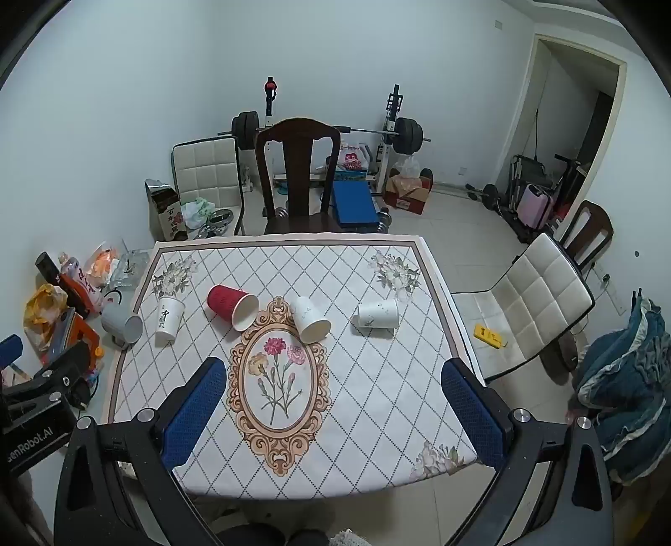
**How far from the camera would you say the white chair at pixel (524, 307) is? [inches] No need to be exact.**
36

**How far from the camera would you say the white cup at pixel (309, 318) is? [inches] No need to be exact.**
21

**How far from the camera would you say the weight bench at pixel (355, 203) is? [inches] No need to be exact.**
73

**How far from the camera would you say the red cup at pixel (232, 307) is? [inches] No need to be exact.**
21

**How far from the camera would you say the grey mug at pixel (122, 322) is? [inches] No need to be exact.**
18

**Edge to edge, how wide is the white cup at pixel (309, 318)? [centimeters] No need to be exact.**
6

